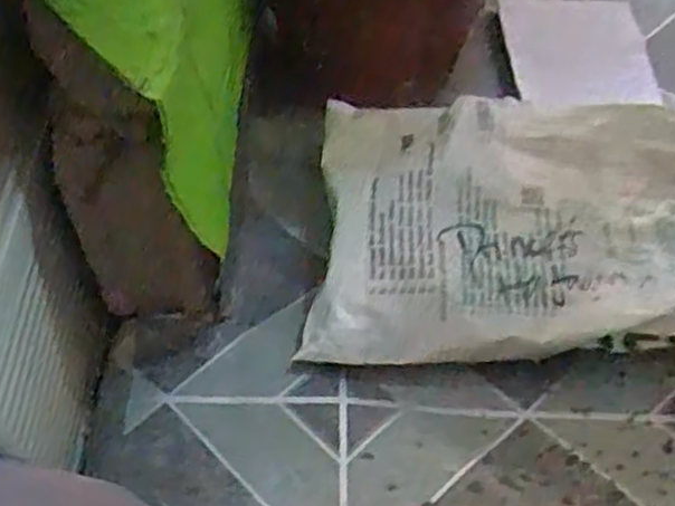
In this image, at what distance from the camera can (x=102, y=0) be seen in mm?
435

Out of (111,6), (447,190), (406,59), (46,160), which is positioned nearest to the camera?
(111,6)

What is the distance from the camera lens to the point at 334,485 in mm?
560

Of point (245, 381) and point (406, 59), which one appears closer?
point (245, 381)

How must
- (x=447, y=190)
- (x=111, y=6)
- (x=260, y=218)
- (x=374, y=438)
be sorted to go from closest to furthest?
1. (x=111, y=6)
2. (x=374, y=438)
3. (x=447, y=190)
4. (x=260, y=218)

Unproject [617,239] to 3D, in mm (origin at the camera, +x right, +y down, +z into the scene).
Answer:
(209, -9, 648)

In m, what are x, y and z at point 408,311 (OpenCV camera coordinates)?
(0.051, 0.044, 0.608)

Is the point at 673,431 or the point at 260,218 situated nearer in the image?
the point at 673,431

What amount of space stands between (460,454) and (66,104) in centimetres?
36.1

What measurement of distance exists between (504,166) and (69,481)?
0.41 meters

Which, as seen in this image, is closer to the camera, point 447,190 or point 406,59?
point 447,190

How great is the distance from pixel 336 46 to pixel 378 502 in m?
0.54

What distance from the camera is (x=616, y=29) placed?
942 millimetres

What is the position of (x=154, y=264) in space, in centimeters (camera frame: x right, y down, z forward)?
(-13.7, 0.8, 58.7)

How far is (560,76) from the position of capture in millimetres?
917

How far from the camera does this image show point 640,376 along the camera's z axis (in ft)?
2.10

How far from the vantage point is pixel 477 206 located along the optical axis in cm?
64.4

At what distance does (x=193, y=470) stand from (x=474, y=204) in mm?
295

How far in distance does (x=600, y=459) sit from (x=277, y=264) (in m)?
0.29

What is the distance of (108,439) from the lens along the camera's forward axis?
0.59 m

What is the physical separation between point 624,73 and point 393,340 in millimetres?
478

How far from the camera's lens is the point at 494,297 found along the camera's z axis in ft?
2.00

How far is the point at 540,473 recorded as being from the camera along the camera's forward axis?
58.0 centimetres
